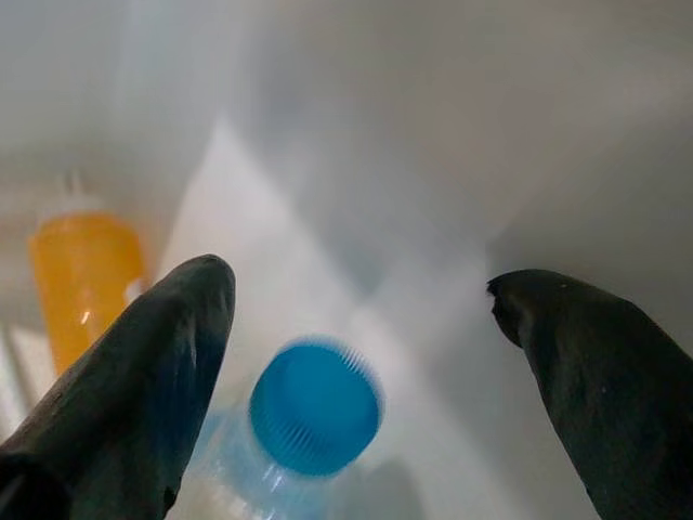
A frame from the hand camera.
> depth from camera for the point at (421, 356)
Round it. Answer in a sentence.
Seen from the camera, the point at (421, 356) lies at a depth of 0.12 meters.
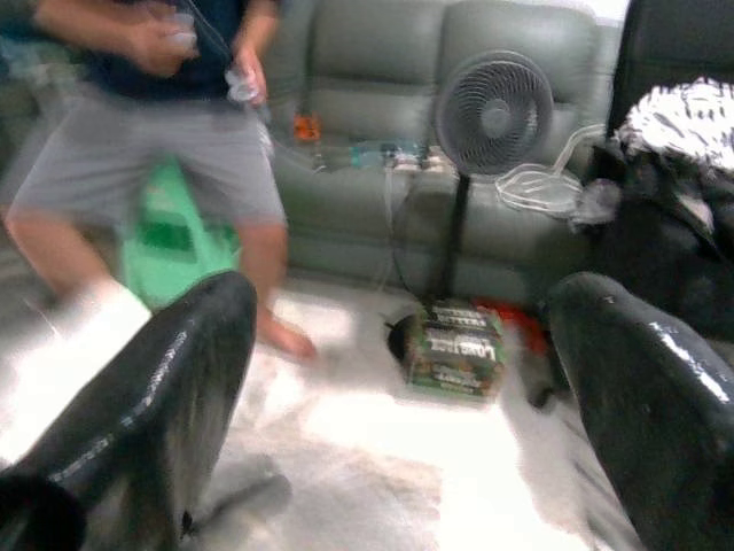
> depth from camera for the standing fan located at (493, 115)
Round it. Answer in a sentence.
Seen from the camera, the standing fan located at (493, 115) lies at a depth of 0.99 meters.
